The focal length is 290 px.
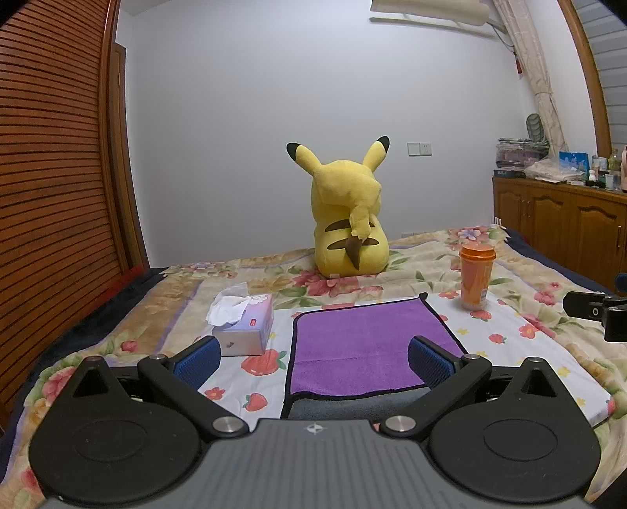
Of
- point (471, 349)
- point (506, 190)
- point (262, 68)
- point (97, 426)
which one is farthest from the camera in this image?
point (506, 190)

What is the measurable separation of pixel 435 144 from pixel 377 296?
1488mm

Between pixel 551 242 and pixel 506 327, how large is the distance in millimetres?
1289

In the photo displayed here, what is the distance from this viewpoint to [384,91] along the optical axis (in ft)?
5.26

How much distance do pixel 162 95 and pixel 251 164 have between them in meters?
0.86

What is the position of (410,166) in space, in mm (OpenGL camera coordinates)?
(617, 688, -1771)

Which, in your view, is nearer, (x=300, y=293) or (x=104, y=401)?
(x=104, y=401)

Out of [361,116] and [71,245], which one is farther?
[361,116]

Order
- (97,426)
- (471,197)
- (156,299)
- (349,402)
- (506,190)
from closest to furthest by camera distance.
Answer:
(97,426)
(349,402)
(156,299)
(506,190)
(471,197)

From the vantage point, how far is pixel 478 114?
162.9cm

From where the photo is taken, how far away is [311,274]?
95.5cm

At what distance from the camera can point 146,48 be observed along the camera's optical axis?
4.488 ft

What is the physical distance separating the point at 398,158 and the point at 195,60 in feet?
5.06

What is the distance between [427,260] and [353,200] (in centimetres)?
34.5

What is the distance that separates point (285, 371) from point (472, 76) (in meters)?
2.25

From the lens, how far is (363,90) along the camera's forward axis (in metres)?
1.60

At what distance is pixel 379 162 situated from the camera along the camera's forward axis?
3.092 ft

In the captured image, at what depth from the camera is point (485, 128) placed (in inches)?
65.41

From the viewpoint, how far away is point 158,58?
141.4 centimetres

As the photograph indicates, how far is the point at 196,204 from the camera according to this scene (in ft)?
5.85

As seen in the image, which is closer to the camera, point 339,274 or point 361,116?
point 339,274

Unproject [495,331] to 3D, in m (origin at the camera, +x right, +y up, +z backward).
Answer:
(0.341, -0.115, -0.476)

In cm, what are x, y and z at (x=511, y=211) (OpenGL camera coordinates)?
(132.2, 40.9, -164.0)
